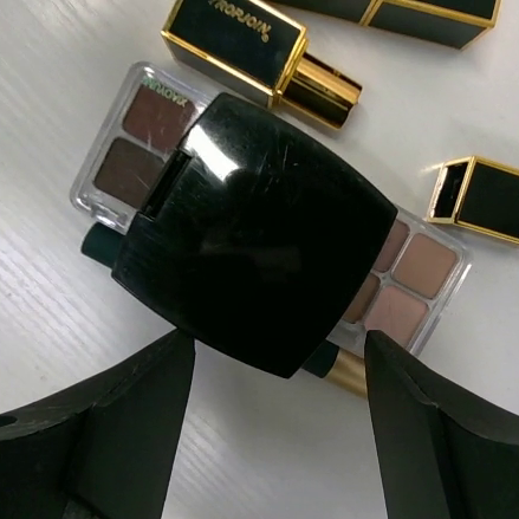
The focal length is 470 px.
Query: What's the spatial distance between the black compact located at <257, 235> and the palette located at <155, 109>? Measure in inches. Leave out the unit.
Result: 2.4
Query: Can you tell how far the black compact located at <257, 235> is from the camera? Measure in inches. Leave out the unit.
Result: 5.0
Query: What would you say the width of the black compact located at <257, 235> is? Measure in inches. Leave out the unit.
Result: 2.5
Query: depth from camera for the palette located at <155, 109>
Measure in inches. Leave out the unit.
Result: 6.0
